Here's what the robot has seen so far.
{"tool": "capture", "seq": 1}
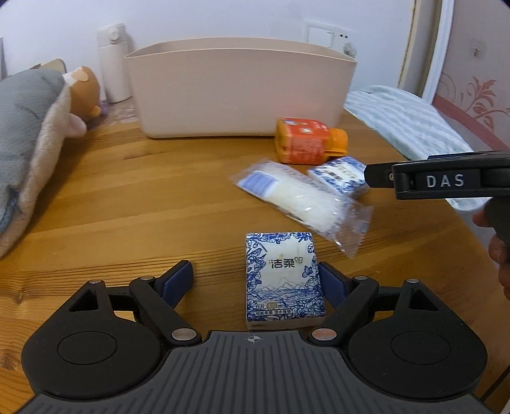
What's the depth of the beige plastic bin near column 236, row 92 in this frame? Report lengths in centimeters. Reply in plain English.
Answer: Around 24.5 cm.
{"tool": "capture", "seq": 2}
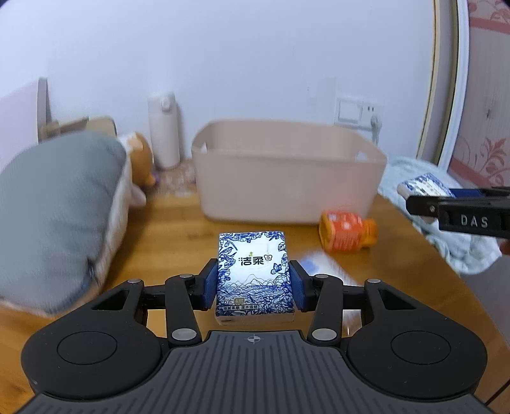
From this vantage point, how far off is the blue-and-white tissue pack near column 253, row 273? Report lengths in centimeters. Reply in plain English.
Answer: Estimated at 13.5 cm.
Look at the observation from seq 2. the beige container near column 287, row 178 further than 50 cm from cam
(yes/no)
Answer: No
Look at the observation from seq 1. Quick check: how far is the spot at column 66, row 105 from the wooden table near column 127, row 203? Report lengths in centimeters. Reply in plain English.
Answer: 19.0 cm
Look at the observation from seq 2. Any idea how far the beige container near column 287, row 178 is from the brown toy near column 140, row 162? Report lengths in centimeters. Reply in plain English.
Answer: Roughly 27.8 cm.
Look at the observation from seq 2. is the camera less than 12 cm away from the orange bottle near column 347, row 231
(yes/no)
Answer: No
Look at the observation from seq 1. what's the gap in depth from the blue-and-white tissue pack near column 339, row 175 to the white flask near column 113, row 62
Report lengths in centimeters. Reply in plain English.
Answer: The white flask near column 113, row 62 sits 12.7 cm further back.
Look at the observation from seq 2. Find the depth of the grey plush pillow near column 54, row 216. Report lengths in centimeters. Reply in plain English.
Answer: Around 20.0 cm.
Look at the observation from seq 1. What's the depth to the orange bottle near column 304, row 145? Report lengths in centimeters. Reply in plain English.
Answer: That's 24.5 cm.
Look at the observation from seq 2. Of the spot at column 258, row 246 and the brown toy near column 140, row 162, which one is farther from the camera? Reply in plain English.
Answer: Looks like the brown toy near column 140, row 162.
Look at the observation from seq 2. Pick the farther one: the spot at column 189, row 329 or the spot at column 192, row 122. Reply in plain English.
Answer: The spot at column 192, row 122 is deeper.
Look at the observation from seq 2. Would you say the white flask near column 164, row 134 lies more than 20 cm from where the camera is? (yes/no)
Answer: Yes
